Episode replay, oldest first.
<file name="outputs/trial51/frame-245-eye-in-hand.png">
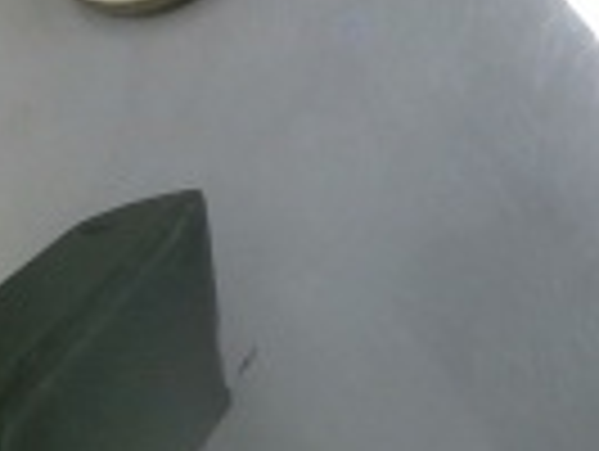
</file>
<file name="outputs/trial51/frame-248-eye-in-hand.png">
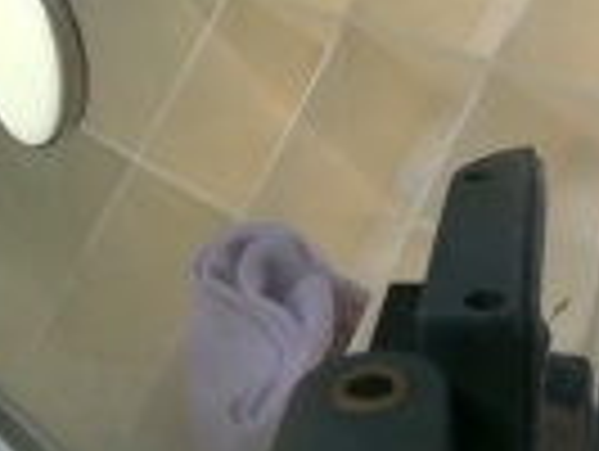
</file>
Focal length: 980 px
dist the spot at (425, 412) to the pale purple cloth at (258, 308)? Approximately 17.5 centimeters.
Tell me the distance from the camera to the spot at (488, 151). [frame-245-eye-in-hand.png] Approximately 14.1 centimeters.
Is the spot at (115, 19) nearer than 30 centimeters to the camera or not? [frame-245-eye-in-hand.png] Yes.
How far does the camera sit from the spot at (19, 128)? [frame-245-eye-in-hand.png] Approximately 17.4 centimeters.
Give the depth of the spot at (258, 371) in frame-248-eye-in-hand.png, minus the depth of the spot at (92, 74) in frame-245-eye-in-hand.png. 6.5 centimeters.
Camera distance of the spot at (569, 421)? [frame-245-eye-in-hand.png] Approximately 12.2 centimeters.
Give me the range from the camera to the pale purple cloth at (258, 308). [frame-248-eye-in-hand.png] Approximately 24.2 centimeters.
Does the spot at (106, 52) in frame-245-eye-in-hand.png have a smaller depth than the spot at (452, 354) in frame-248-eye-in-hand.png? No.
